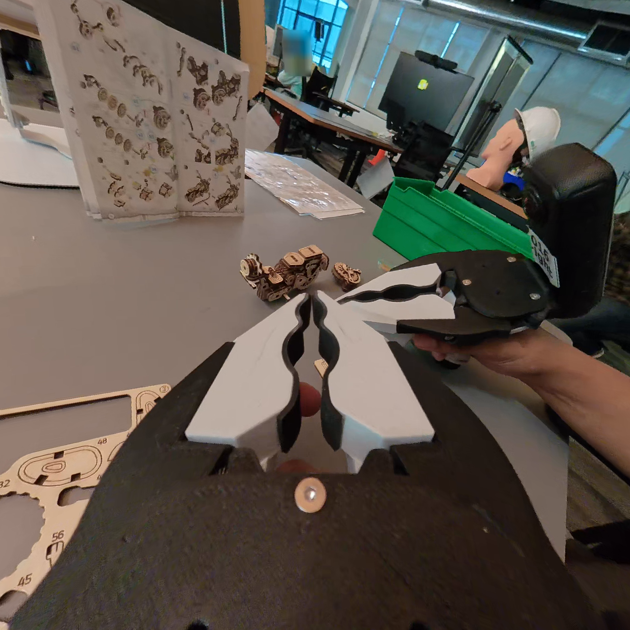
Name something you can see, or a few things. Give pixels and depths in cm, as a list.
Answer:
- green bin (439,218): 41.6 cm

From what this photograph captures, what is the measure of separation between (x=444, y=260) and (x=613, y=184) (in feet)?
0.357

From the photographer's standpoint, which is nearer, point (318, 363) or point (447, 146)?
point (318, 363)

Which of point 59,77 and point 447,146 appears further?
point 447,146

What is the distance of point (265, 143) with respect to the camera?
7.712ft

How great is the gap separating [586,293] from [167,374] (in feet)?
0.920

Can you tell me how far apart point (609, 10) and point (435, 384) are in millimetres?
5948

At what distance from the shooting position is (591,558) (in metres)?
0.198

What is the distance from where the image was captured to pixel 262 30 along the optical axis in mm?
320

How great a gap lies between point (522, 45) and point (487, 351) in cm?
765.5

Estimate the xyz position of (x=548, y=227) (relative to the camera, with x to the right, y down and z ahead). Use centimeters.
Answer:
(13.1, -4.9, 14.9)

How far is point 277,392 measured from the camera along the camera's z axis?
0.246ft

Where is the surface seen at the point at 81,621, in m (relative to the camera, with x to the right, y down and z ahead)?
(-0.033, 0.043, 0.037)

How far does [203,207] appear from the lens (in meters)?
0.330

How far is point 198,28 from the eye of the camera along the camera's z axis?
0.266 m

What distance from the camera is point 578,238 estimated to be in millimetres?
143

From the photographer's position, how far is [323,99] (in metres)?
2.991

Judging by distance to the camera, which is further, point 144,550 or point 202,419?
point 202,419
